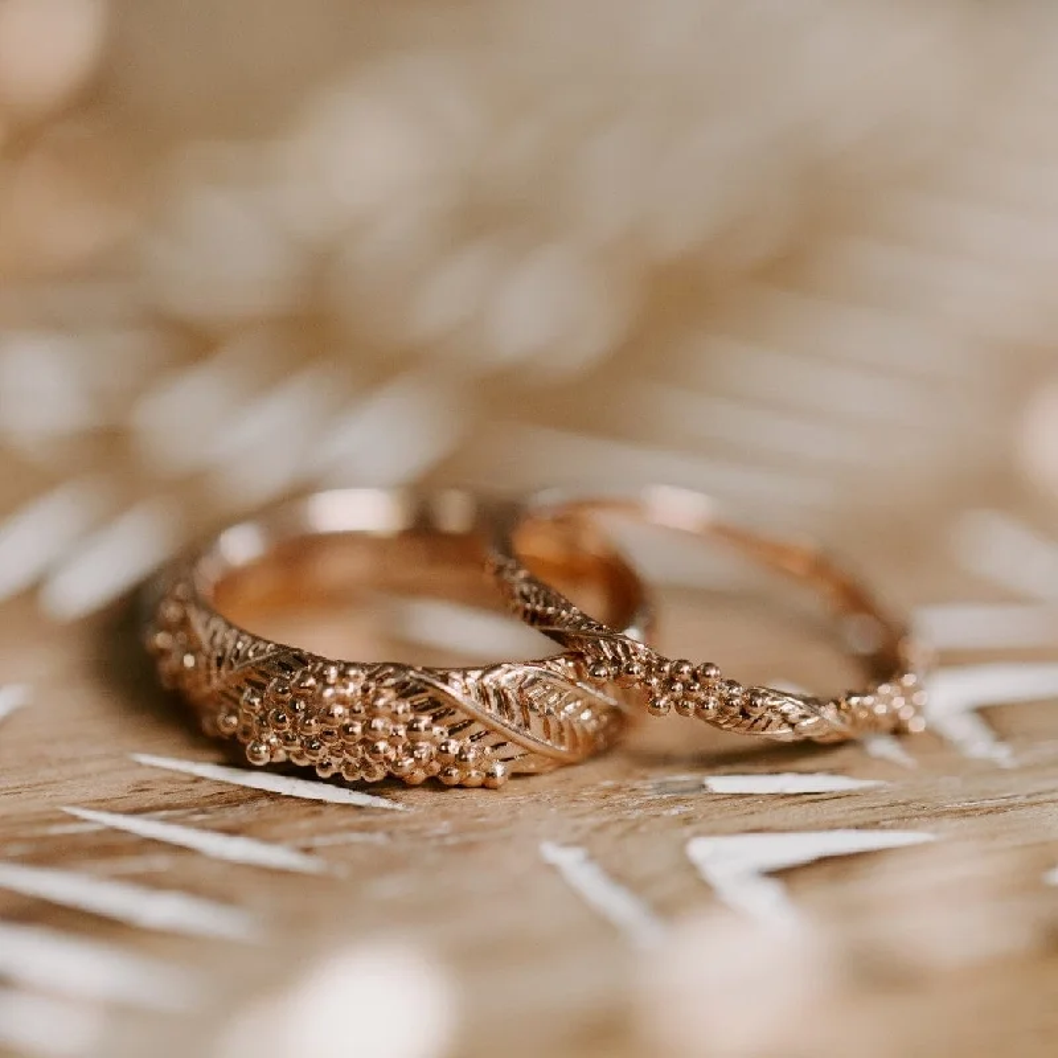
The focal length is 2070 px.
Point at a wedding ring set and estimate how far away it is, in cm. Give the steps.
Location: (501, 693)
Edge pixels: (147, 630), (919, 651)
Span in pixels = sqrt((919 - 147)^2 + (651 - 630)^2) = 772 px
True span: about 3.4 cm
Distance from the camera = focal length * true span / span in pixels = 2070 * 3.4 / 772 = 9.1 cm
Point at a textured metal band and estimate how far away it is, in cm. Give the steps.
Location: (373, 696)
Edge pixels: (155, 616), (619, 724)
Span in pixels = sqrt((619 - 155)^2 + (724 - 616)^2) = 476 px
True span: about 2.0 cm
Distance from the camera = focal length * true span / span in pixels = 2070 * 2.0 / 476 = 8.7 cm
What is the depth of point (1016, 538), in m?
0.116
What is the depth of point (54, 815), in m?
0.086
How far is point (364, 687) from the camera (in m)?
0.087
